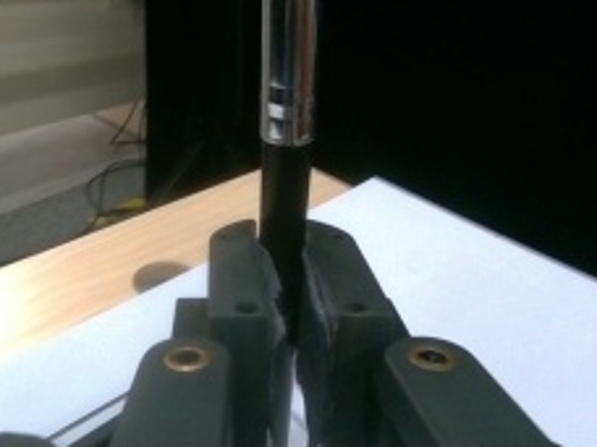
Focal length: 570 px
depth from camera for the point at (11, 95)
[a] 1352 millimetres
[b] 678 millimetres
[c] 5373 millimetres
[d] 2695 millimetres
a
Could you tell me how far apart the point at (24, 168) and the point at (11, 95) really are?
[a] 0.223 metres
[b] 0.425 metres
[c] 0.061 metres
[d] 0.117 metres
b
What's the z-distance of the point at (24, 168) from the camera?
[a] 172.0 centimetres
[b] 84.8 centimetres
a
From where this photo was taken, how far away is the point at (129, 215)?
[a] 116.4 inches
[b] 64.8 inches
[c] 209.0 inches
b
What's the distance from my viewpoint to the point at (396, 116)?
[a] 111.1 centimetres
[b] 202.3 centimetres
a
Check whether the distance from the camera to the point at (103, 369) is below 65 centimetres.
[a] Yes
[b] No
a
